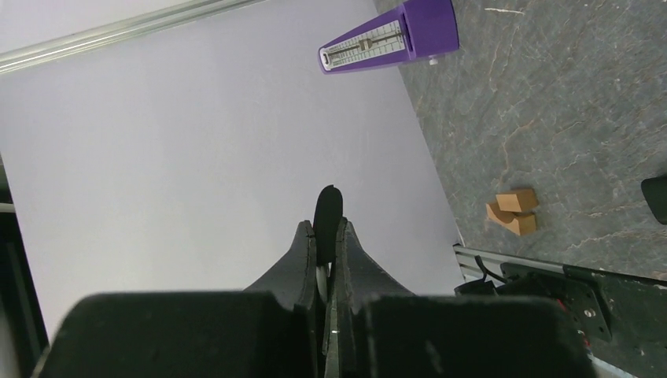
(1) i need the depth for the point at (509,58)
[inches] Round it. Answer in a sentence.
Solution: Looking through the camera, the point at (509,58) is about 16 inches away.
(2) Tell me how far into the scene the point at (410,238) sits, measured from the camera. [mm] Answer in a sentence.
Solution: From the lens, the point at (410,238) is about 777 millimetres away.
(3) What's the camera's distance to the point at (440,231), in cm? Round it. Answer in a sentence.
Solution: Looking through the camera, the point at (440,231) is about 78 centimetres away.
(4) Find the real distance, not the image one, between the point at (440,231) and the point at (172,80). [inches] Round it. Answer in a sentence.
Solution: From the point at (440,231) to the point at (172,80) it is 28 inches.
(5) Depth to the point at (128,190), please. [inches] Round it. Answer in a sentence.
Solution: The range from the camera to the point at (128,190) is 30 inches.
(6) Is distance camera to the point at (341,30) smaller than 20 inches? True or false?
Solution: False.
